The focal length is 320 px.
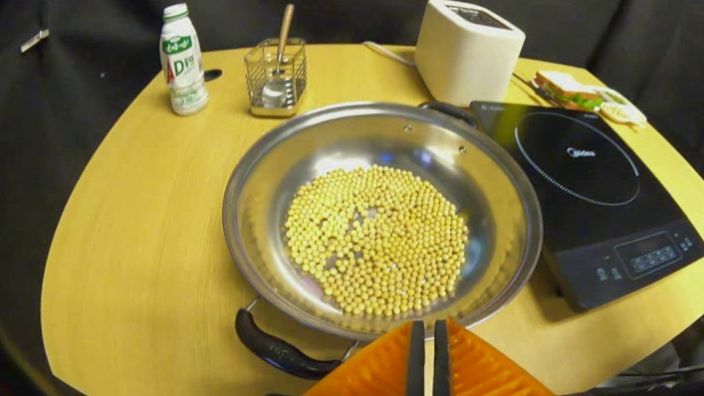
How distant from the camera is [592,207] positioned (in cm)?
26.4

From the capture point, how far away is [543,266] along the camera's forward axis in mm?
277

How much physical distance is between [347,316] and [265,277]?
70 millimetres

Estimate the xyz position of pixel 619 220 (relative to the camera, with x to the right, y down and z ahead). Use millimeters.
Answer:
(278, 33, 249)

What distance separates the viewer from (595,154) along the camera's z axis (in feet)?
1.072

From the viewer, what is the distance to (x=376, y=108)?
30.8 cm

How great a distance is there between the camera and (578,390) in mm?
180

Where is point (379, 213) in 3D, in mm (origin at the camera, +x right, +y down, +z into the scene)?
(26, 16, 296)

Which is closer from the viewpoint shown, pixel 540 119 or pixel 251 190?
pixel 251 190

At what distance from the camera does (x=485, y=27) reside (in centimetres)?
36.5

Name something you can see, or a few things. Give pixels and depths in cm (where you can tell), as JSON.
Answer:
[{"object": "cooktop", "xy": [589, 196], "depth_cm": 27.5}, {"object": "white bottle", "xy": [181, 61], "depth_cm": 39.1}, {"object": "white toaster", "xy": [469, 50], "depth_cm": 39.2}, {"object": "sandwich", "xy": [569, 90], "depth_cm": 46.5}, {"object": "wire basket", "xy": [276, 79]}, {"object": "yellow table", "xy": [131, 252]}]

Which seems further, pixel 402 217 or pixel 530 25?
pixel 530 25

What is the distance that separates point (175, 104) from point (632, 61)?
131.8cm

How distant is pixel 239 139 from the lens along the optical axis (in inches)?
16.49

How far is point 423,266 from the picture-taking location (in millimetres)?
262

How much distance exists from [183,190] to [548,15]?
1022mm

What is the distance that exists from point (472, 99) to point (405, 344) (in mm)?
461

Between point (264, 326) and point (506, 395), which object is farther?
point (264, 326)
